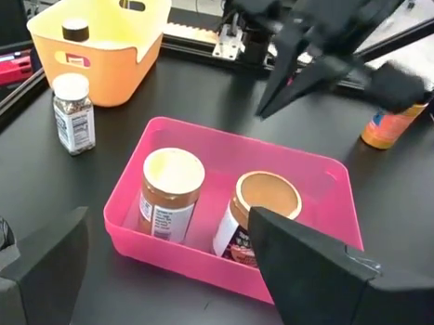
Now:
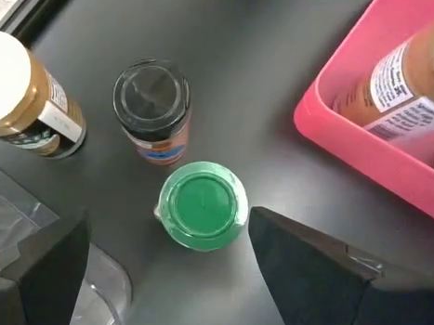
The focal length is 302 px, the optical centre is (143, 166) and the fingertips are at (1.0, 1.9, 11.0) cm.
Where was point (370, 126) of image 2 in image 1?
[152, 233]
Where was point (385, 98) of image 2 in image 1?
[146, 212]
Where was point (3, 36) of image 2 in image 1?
out of view
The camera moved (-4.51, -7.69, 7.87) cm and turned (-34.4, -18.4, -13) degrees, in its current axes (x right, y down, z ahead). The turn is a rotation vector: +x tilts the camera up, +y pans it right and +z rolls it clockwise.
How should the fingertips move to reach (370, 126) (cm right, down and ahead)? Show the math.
Same point in image 1: (152, 233)
Lens distortion: small
Without the rotation = (152, 233) rotated by (34.4, 18.4, 13) degrees = (264, 56)
Shift in x = 264 - 370 = -106 px
Pixels from centre = 264 - 143 = 121 px
Depth = (focal length * move right - pixels from centre * move ahead) / shift = (302 * (-4.51) - 121 * 7.87) / (-106) = (-1362.02 - 952.27) / (-106) = -2314.29 / (-106) = 21.8 cm
Right of the camera: about 16.6 cm
Down from the camera: about -2.9 cm
From the fingertips = (right, down, depth) - fingertips = (16.6, -2.9, 21.8) - (1.0, 1.9, 11.0) = (15.6, -4.8, 10.8) cm
Between the fingers? no
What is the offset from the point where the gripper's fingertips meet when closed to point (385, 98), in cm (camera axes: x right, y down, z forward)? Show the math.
Same point in image 1: (146, 212)
Lens distortion: small
Without the rotation = (146, 212) rotated by (34.4, 18.4, 13) degrees = (266, 30)
Shift in x = 266 - 385 = -119 px
Pixels from centre = 266 - 143 = 123 px
Depth = (focal length * move right - pixels from centre * move ahead) / shift = (302 * (-4.51) - 123 * 7.87) / (-119) = (-1362.02 - 968.01) / (-119) = -2330.03 / (-119) = 19.6 cm
Right of the camera: about 15.9 cm
Down from the camera: about -4.5 cm
From the fingertips = (right, down, depth) - fingertips = (15.9, -4.5, 19.6) - (1.0, 1.9, 11.0) = (14.9, -6.4, 8.6) cm
Between the fingers? no
